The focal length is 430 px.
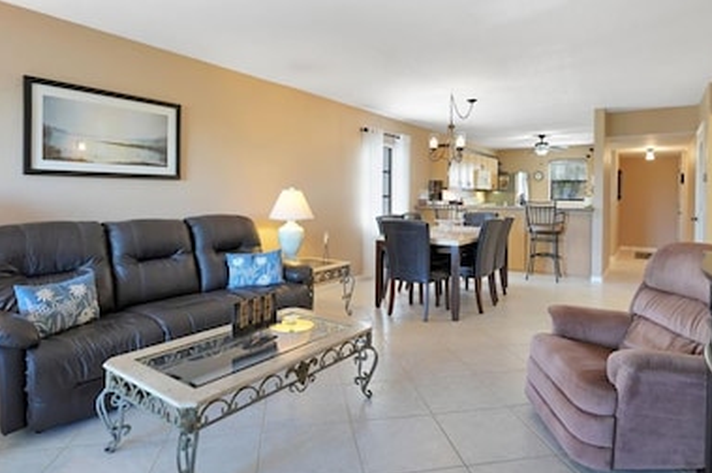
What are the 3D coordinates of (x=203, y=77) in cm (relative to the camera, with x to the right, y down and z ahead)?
(-140, -149, 393)

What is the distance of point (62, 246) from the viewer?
279cm

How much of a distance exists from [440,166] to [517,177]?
3411 millimetres

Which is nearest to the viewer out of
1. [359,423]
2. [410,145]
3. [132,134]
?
[359,423]

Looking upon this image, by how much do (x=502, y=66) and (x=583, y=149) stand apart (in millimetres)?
6948

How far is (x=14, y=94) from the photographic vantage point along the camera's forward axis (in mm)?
2822

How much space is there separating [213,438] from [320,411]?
0.55m

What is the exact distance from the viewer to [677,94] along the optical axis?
487 cm

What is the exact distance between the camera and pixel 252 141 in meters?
4.45

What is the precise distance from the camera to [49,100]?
298 cm

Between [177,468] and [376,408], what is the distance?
1.06 m

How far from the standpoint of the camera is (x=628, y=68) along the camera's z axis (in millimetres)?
3901

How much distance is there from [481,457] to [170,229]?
266cm

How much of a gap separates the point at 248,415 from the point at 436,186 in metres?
6.22

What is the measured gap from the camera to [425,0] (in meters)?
2.58

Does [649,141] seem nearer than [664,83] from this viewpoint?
No

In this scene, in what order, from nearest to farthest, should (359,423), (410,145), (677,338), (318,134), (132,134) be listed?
(677,338), (359,423), (132,134), (318,134), (410,145)

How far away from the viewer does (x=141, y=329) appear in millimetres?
2535

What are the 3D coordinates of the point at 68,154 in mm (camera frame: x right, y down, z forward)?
(-2039, -602, 3114)

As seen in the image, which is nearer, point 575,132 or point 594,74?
point 594,74

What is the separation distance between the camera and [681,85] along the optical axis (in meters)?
4.44

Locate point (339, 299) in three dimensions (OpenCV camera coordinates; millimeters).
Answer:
(-176, 680, 4957)
